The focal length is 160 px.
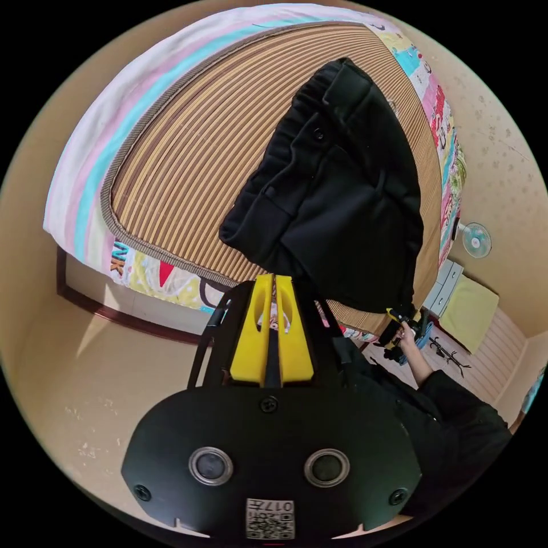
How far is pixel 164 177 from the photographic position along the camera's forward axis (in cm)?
13.7

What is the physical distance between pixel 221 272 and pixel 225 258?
22mm

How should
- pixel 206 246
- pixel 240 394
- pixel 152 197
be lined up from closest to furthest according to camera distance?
pixel 240 394 → pixel 152 197 → pixel 206 246

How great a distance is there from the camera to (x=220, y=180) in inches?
6.75

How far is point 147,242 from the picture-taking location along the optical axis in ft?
0.531

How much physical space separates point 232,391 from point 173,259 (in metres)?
0.198

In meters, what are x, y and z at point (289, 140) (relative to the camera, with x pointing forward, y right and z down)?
(0.167, 0.017, -0.185)

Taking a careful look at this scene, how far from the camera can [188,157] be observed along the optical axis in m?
0.139

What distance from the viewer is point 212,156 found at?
5.96 inches

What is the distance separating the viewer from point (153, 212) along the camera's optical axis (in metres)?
0.149

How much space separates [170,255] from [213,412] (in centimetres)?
20.2

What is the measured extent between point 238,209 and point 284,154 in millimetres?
97

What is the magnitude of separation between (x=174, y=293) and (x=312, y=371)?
230mm

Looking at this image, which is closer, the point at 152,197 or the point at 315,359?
the point at 315,359

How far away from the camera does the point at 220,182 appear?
0.566 ft

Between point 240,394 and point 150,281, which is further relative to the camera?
point 150,281

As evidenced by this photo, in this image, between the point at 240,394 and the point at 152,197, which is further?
the point at 152,197

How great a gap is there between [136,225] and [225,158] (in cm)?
13.7

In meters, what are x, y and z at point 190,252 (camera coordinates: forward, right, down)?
(0.199, -0.116, -0.038)

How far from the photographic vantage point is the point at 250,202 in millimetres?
192

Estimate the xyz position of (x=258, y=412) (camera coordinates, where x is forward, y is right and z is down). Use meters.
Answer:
(0.043, -0.006, 0.045)

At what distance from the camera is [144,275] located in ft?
0.589

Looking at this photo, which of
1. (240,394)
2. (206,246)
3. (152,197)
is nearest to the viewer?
(240,394)
